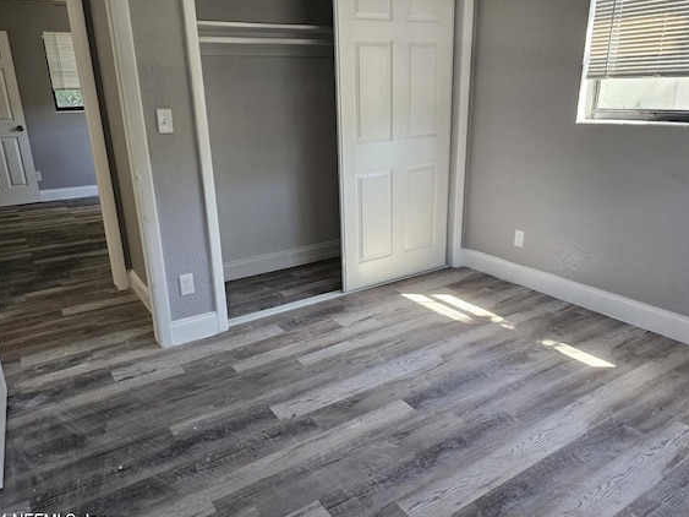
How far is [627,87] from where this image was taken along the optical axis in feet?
9.27

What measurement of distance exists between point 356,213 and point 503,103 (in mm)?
1276

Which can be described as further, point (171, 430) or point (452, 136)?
point (452, 136)

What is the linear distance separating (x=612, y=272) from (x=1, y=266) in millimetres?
4821

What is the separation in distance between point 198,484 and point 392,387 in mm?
980

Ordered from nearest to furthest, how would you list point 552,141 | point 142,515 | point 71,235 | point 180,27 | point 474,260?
point 142,515, point 180,27, point 552,141, point 474,260, point 71,235

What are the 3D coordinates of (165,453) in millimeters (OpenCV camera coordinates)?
(-719, 786, 2028)

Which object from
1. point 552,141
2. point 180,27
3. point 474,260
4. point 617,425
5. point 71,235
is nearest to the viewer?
point 617,425

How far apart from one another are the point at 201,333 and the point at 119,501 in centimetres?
125

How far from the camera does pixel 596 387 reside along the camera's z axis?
7.80ft

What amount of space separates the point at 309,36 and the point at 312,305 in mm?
2014

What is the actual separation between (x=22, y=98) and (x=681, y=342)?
7.77 m

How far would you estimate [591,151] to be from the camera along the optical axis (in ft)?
9.81

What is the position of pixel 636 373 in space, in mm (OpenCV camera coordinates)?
(1458, 570, 2483)

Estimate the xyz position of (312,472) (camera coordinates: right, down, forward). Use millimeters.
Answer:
(-120, 810, 1907)

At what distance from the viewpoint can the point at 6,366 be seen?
2717 millimetres

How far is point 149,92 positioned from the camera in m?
2.54

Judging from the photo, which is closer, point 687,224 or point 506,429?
point 506,429

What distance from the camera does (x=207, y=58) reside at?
346 centimetres

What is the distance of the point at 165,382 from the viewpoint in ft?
8.29

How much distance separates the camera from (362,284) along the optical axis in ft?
11.8

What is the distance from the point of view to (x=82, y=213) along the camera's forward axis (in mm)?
6226

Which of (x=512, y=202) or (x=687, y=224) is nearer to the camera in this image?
(x=687, y=224)
